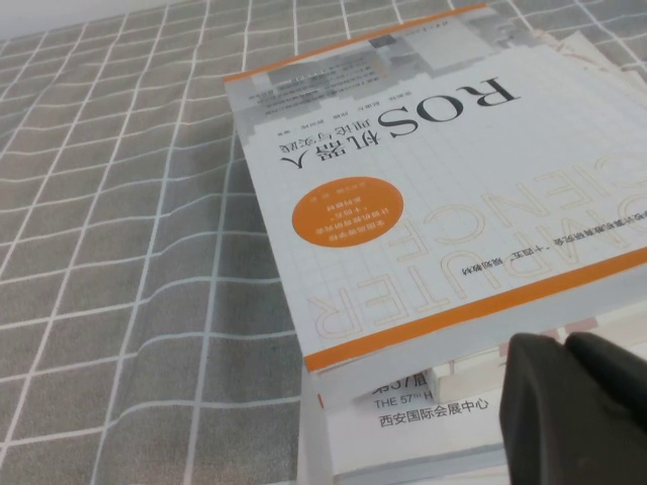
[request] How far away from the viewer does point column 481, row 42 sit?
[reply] Close to 37.7 cm.
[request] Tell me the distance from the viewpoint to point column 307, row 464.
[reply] It's 24.4 cm away.
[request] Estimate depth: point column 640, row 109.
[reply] Roughly 29.5 cm from the viewpoint.
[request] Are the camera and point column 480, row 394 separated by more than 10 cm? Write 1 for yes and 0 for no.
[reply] 1
